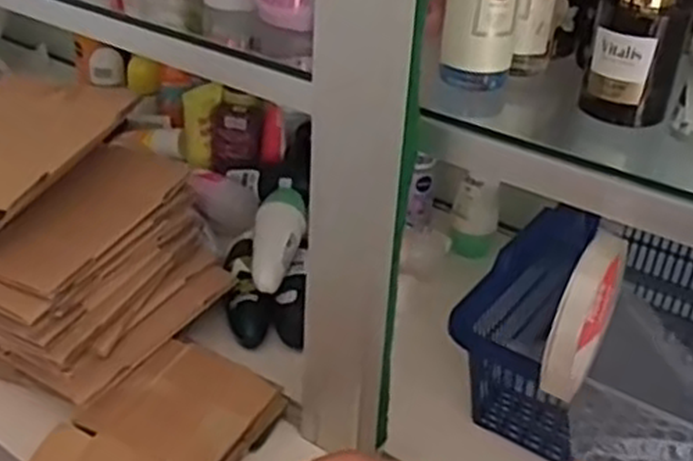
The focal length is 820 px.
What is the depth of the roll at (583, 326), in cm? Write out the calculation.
Edges: (615, 233), (550, 396)
Real size ≈ 9.0 cm
Apparent size = √((615 - 550)² + (396 - 233)²) = 175 px
Depth = focal length · real size / apparent size = 820 · 9.0 / 175 = 42.2 cm
